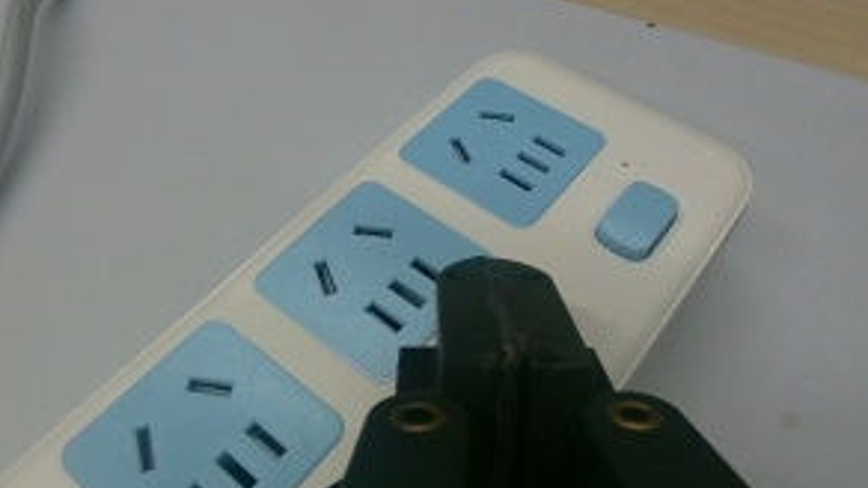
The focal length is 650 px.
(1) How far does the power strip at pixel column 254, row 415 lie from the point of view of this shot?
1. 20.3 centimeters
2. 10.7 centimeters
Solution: 2
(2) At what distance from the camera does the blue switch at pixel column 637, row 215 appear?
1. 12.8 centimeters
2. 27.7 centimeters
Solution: 1
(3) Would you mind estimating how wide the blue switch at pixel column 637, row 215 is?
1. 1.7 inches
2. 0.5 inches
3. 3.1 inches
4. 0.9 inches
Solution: 2
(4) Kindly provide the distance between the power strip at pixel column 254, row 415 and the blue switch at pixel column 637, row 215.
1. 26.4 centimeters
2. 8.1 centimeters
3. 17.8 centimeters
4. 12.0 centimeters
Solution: 2
